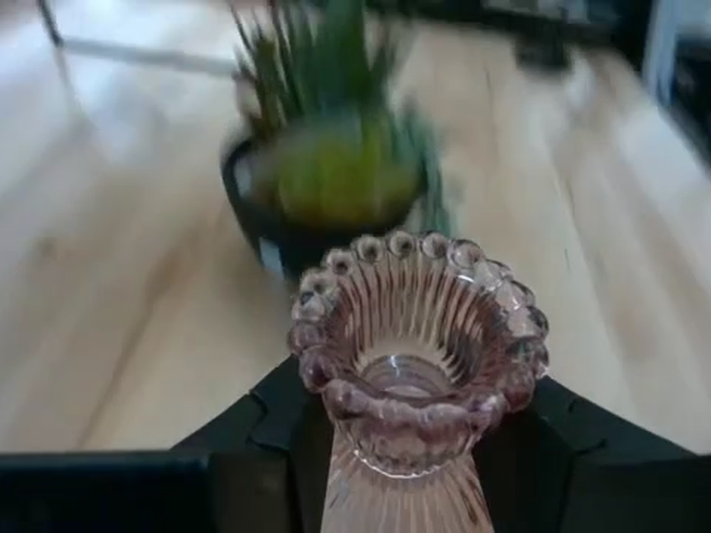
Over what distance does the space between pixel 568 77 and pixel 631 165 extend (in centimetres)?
18.3

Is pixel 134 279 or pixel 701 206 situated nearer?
pixel 134 279

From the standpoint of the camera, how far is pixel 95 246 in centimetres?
25.4

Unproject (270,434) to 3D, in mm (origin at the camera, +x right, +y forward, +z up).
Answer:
(-11, 62, -22)

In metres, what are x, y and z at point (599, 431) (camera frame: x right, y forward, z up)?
(0.032, 0.064, -0.022)

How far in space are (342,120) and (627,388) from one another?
188 mm

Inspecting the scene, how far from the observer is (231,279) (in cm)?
25.0

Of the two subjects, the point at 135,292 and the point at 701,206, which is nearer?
the point at 135,292

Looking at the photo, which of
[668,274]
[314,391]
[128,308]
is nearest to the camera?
[314,391]

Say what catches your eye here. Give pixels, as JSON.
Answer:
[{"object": "pink glass holder", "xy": [416, 356]}]

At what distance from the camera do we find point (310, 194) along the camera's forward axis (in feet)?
0.651

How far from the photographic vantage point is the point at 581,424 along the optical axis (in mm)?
65

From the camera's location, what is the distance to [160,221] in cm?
27.6

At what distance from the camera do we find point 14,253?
0.797 ft

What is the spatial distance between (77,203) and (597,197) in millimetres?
355

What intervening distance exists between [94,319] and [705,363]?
0.311 metres

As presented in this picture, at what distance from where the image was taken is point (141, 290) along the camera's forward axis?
237 mm

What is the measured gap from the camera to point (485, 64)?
53.3 centimetres
